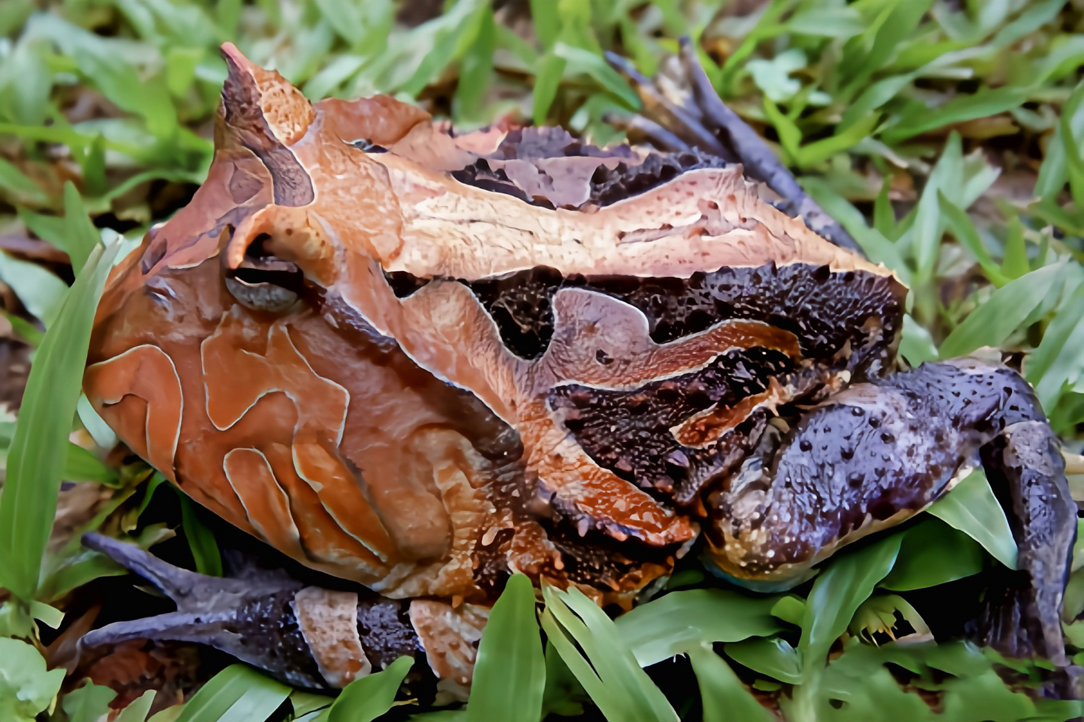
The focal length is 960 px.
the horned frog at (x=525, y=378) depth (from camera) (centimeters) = 11
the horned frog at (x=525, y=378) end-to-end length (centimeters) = 11
